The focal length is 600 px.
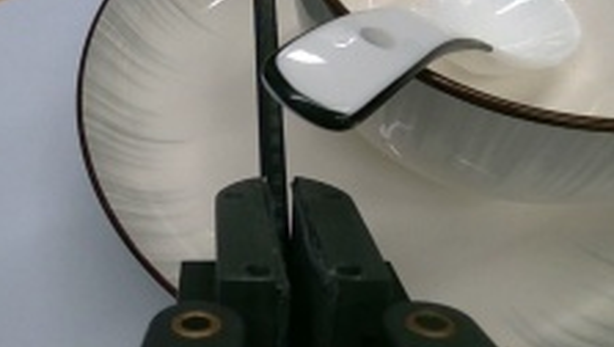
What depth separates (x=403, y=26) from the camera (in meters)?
0.107

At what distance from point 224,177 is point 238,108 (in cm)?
2.5

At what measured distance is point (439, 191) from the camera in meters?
0.174

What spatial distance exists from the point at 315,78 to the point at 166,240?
7.6 cm

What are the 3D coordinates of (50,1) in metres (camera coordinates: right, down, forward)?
(-0.098, -0.066, 0.219)

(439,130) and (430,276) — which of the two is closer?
(439,130)

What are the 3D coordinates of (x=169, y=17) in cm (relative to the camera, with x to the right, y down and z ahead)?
(-4.5, -5.0, 19.1)

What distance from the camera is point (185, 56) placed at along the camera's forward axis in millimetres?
191

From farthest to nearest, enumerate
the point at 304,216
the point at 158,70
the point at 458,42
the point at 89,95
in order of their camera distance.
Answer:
the point at 158,70 > the point at 89,95 > the point at 458,42 > the point at 304,216

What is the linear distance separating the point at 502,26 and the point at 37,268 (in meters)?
0.148

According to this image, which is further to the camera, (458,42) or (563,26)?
(563,26)

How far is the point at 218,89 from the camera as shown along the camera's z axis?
0.621ft

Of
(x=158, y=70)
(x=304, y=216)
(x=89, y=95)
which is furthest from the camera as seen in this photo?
(x=158, y=70)

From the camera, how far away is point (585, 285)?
0.157 meters

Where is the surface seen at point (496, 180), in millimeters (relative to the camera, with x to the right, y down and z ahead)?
(37, 2, 127)

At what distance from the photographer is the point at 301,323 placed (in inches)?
3.36

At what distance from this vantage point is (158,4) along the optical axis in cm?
18.9

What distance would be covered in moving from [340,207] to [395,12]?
38mm

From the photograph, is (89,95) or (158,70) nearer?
(89,95)

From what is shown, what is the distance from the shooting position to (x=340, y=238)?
0.282 ft

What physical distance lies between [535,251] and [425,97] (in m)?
0.073

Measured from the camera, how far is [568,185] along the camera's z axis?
126 millimetres
